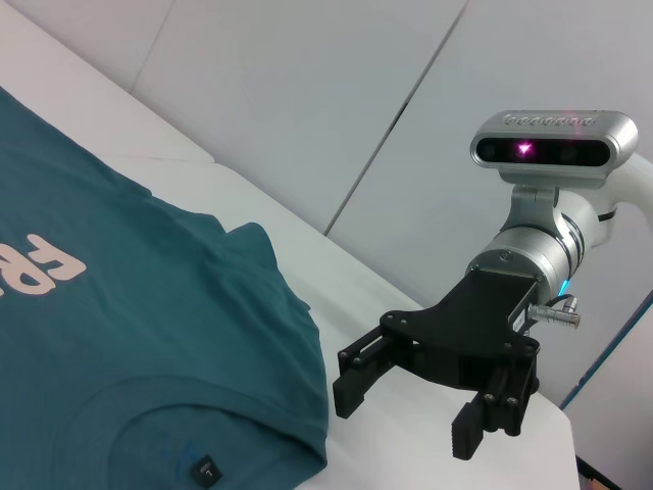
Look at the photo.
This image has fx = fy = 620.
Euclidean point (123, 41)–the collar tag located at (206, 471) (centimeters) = 78.4
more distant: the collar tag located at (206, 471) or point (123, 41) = point (123, 41)
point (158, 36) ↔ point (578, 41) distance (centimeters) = 57.7
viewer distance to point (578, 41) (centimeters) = 75.4
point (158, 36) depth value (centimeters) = 92.4
